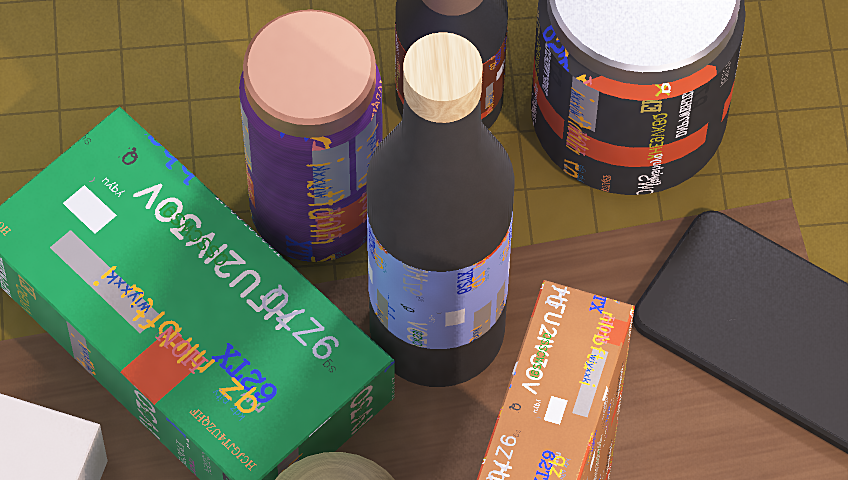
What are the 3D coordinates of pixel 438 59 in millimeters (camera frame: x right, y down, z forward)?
(6, -69, 1246)

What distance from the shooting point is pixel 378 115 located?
1382mm

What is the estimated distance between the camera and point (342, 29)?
4.490 ft

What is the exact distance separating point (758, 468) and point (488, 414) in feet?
0.392

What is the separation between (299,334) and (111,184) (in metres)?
0.110

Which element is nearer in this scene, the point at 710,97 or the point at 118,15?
the point at 710,97

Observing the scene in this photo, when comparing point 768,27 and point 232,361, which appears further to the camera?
point 768,27

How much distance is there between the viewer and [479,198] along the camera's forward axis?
1.304 meters

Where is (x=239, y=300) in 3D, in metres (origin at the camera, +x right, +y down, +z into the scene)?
(-0.079, 0.026, 1.411)

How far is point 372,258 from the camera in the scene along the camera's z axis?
136.6cm

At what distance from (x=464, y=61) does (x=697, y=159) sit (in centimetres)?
24.7

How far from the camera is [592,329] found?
1239 mm

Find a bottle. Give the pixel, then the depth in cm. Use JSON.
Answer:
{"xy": [439, 222], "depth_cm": 130.5}

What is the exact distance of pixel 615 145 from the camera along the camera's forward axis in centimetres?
143.5

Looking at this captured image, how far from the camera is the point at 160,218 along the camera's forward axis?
1428 millimetres

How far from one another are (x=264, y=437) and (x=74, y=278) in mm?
112

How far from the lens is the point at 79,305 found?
1.409 metres
